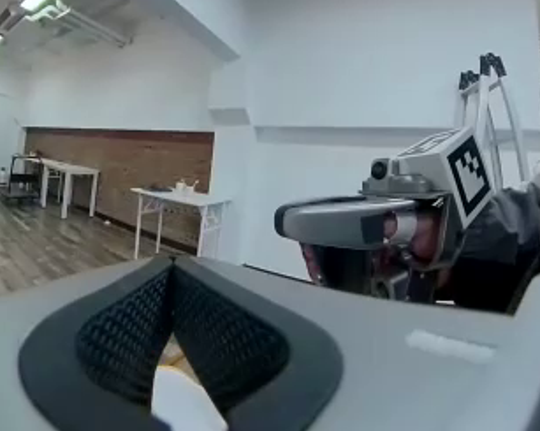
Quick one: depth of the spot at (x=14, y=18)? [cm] 167.6
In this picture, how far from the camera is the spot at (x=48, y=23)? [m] 2.163
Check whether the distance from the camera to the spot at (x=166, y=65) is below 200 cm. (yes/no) No.
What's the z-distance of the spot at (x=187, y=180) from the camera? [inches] 118.9
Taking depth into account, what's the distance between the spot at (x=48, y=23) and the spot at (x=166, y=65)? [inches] 81.1
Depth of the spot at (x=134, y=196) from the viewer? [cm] 330.1
